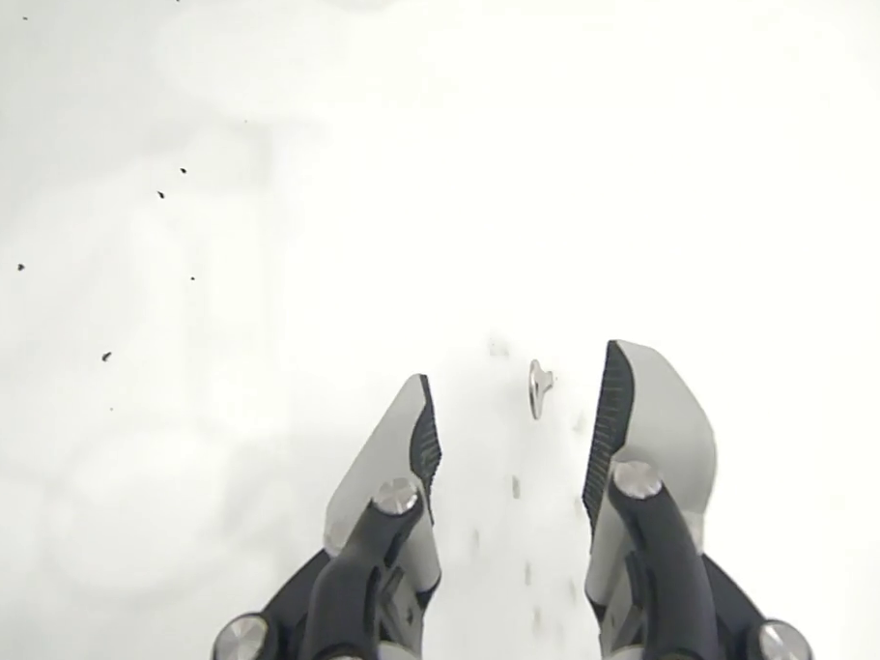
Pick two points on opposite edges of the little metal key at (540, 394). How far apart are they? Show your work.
Actual size ≈ 2.0 cm
Opposite edges: (540, 363), (540, 417)
Apparent size = 417 - 363 = 54 px
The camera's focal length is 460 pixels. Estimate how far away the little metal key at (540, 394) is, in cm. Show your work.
Distance = focal length × actual size / apparent size = 460 × 2.0 / 54 = 17.0 cm
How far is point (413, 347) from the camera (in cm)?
16.8
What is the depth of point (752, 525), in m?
0.18
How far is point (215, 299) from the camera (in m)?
0.16
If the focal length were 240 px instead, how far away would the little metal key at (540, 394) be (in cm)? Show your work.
Distance = focal length × actual size / apparent size = 240 × 2.0 / 54 = 8.9 cm
